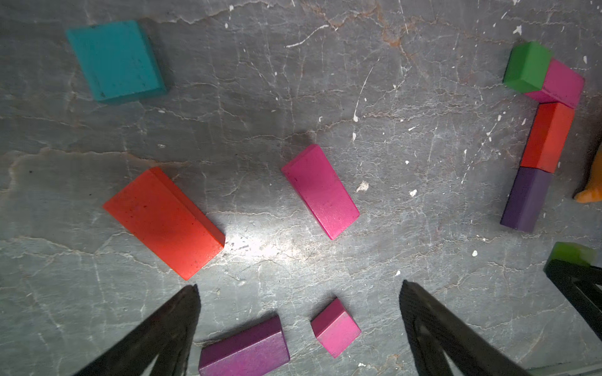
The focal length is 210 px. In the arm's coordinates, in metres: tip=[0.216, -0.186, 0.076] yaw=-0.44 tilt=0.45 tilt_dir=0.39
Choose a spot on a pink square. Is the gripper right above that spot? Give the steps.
Pink square: at (335, 328)
Spot straight below the gripper: (273, 240)
Error right in the picture ≈ 0.046 m
Error up in the picture ≈ -0.069 m
Picture right, in the arm's axes = (cos(yaw), sin(yaw)) = (cos(-0.44), sin(-0.44)) = (0.905, -0.426)
Picture up, in the arm's axes = (-sin(yaw), cos(yaw)) = (0.426, 0.905)
Move = error right × picture right + error up × picture up = 0.046 × (0.905, -0.426) + (-0.069) × (0.426, 0.905) = (0.012, -0.082) m
Target = tip + move = (0.216, -0.186) + (0.012, -0.082) = (0.228, -0.268) m
Distance to move = √(0.012² + (-0.082)²) = 0.083 m
Lined up (within 0.02 m)? 0.083 ≥ 0.02, so no
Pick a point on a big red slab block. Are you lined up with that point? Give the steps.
Big red slab block: at (151, 206)
Spot straight below the gripper: (273, 240)
Error right in the picture ≈ -0.070 m
Error up in the picture ≈ 0.033 m
Picture right, in the arm's axes = (cos(yaw), sin(yaw)) = (cos(-0.44), sin(-0.44)) = (0.905, -0.426)
Picture up, in the arm's axes = (-sin(yaw), cos(yaw)) = (0.426, 0.905)
Move = error right × picture right + error up × picture up = -0.070 × (0.905, -0.426) + 0.033 × (0.426, 0.905) = (-0.049, 0.060) m
Target = tip + move = (0.216, -0.186) + (-0.049, 0.060) = (0.167, -0.126) m
Distance to move = √((-0.049)² + 0.060²) = 0.077 m
Lined up (within 0.02 m)? 0.077 ≥ 0.02, so no
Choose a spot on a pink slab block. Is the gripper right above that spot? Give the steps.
Pink slab block: at (310, 174)
Spot straight below the gripper: (273, 240)
Error right in the picture ≈ 0.023 m
Error up in the picture ≈ 0.047 m
Picture right, in the arm's axes = (cos(yaw), sin(yaw)) = (cos(-0.44), sin(-0.44)) = (0.905, -0.426)
Picture up, in the arm's axes = (-sin(yaw), cos(yaw)) = (0.426, 0.905)
Move = error right × picture right + error up × picture up = 0.023 × (0.905, -0.426) + 0.047 × (0.426, 0.905) = (0.041, 0.033) m
Target = tip + move = (0.216, -0.186) + (0.041, 0.033) = (0.257, -0.153) m
Distance to move = √(0.041² + 0.033²) = 0.053 m
Lined up (within 0.02 m)? 0.053 ≥ 0.02, so no
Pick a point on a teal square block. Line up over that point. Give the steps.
Teal square block: at (111, 47)
Spot straight below the gripper: (273, 240)
Error right in the picture ≈ -0.078 m
Error up in the picture ≈ 0.108 m
Picture right, in the arm's axes = (cos(yaw), sin(yaw)) = (cos(-0.44), sin(-0.44)) = (0.905, -0.426)
Picture up, in the arm's axes = (-sin(yaw), cos(yaw)) = (0.426, 0.905)
Move = error right × picture right + error up × picture up = -0.078 × (0.905, -0.426) + 0.108 × (0.426, 0.905) = (-0.025, 0.131) m
Target = tip + move = (0.216, -0.186) + (-0.025, 0.131) = (0.191, -0.055) m
Distance to move = √((-0.025)² + 0.131²) = 0.133 m
Lined up to begin with (within 0.02 m)? 0.133 ≥ 0.02, so no
